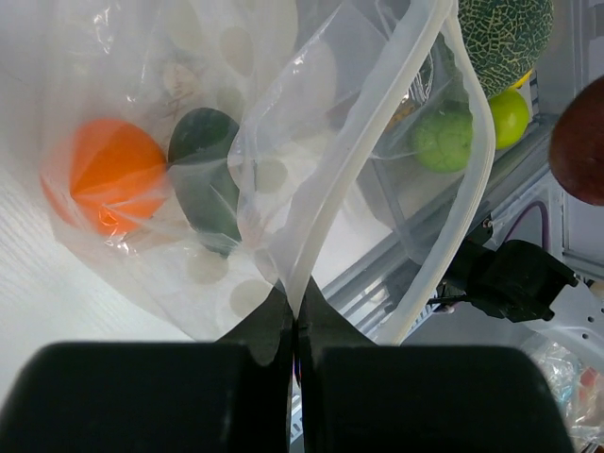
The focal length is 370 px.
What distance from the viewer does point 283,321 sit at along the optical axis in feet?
0.30

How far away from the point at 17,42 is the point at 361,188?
0.31 m

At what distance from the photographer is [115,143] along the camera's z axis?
246 millimetres

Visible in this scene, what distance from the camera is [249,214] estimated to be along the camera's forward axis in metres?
0.32

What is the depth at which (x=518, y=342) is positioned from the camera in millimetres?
730

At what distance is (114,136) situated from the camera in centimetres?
24.9

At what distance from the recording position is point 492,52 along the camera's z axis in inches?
11.85

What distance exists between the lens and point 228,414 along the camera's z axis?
1.29 inches

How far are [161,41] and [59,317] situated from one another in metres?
0.23

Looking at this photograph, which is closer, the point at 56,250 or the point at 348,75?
the point at 56,250

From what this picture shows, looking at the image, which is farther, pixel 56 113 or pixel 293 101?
pixel 293 101

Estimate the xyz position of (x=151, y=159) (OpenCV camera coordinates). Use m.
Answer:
(-0.109, -0.051, 0.263)

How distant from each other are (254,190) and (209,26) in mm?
131

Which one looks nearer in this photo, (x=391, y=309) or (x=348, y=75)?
(x=348, y=75)

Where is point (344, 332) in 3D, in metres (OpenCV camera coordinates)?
(0.010, 0.024, 0.085)

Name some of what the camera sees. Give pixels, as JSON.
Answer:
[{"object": "zipper", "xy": [377, 122]}]

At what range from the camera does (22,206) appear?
0.848 feet

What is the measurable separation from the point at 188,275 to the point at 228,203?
0.07 m
